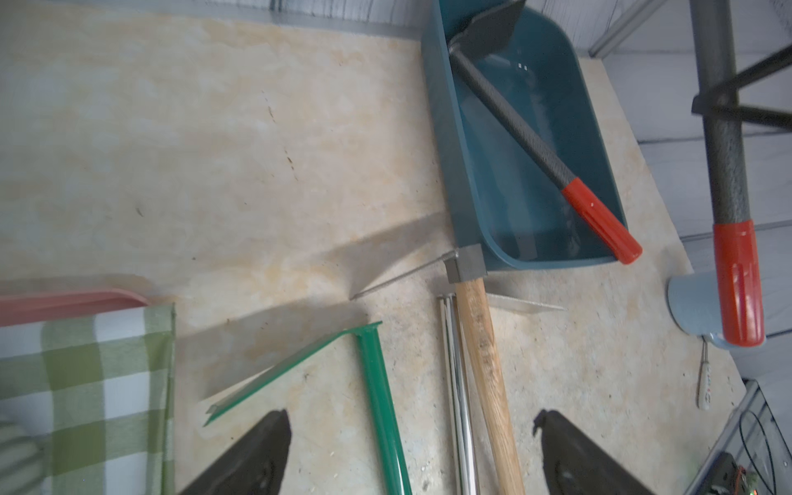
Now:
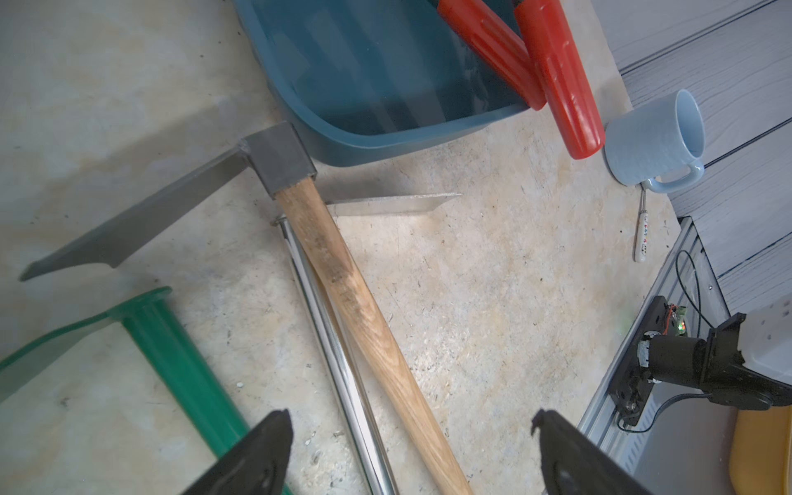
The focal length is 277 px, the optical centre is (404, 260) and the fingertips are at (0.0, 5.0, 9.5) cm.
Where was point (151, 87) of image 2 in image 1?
[390, 203]
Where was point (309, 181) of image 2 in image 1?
[482, 279]
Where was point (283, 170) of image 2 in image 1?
[471, 269]
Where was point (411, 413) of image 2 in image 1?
[510, 470]
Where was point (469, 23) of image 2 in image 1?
[583, 203]
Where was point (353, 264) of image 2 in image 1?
[494, 338]
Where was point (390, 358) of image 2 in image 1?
[503, 416]
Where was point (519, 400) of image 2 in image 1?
out of view
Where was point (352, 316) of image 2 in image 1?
[486, 375]
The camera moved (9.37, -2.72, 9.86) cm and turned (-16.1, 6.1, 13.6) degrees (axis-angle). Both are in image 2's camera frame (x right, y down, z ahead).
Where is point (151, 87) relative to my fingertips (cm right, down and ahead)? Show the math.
Same point in image 1: (390, 203)
Lens distortion: small
Corrected for the turn = (390, 203) rotated by (16.1, -6.1, -13.6) degrees = (333, 123)
Parallax in x = 333 - 151 = 182 px
Pixels from centre = 333 - 404 = -71 px
Depth = (focal length × move right - pixels from centre × move ahead) / parallax = (277 × 9.37 - (-71) × 9.86) / 182 = (2595.49 - (-700.06)) / 182 = 3295.55 / 182 = 18.1 cm
Right of the camera ≈ -16.6 cm
Down from the camera ≈ -10.6 cm
From the fingertips = (right, down, depth) - fingertips = (-16.6, -10.6, 18.1) - (0.0, 5.0, 9.5) = (-16.6, -15.6, 8.6) cm
Is that point where the fingertips would close? no
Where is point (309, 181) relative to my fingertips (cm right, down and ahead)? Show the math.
Same point in image 1: (482, 279)
Lens distortion: small
Corrected for the turn = (482, 279) rotated by (16.1, -6.1, -13.6) degrees = (446, 186)
Parallax in x = 446 - 309 = 137 px
Pixels from centre = 446 - 404 = 42 px
Depth = (focal length × move right - pixels from centre × move ahead) / parallax = (277 × 9.37 - 42 × 9.86) / 137 = (2595.49 - 414.12) / 137 = 2181.37 / 137 = 15.9 cm
Right of the camera ≈ -5.5 cm
Down from the camera ≈ -4.3 cm
From the fingertips = (right, down, depth) - fingertips = (-5.5, -4.3, 15.9) - (0.0, 5.0, 9.5) = (-5.5, -9.3, 6.4) cm
Is that point where the fingertips would close? no
